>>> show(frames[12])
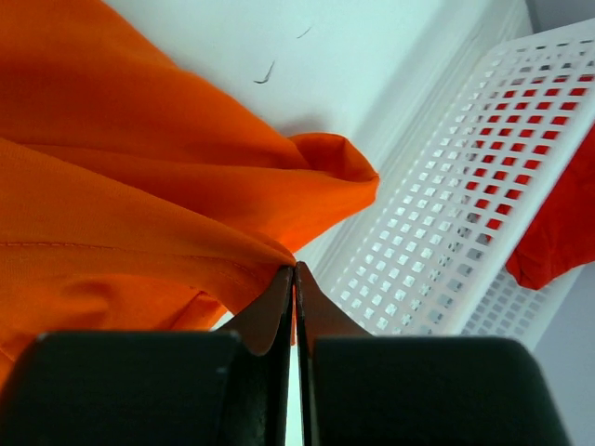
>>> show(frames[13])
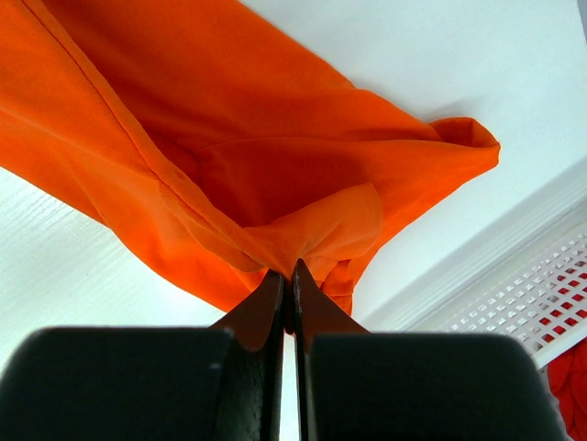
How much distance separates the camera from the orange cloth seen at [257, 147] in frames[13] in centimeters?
approx. 25.1 centimeters
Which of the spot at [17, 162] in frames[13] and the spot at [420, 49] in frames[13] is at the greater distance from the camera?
the spot at [420, 49] in frames[13]
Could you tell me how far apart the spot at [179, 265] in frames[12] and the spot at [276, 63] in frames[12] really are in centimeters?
approx. 11.1 centimeters
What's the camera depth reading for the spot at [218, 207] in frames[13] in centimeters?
approx. 25.5 centimeters
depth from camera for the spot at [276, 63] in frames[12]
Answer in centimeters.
approx. 18.5 centimeters
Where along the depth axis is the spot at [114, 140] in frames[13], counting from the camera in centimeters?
approx. 15.7 centimeters
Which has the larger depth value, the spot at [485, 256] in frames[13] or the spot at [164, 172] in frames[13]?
the spot at [485, 256] in frames[13]
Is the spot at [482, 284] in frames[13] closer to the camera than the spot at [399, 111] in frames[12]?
no
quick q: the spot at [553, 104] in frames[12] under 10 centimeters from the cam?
no
